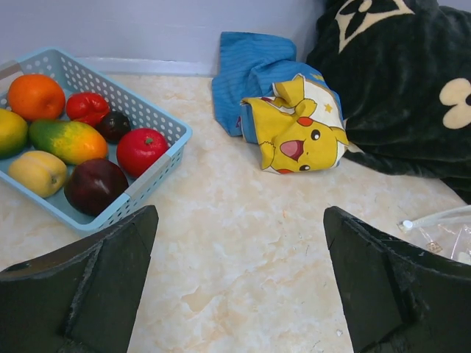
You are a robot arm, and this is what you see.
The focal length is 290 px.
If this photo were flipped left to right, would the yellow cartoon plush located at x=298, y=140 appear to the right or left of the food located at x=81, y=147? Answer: left
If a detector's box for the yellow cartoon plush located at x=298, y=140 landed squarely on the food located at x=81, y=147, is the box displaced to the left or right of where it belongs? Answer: left
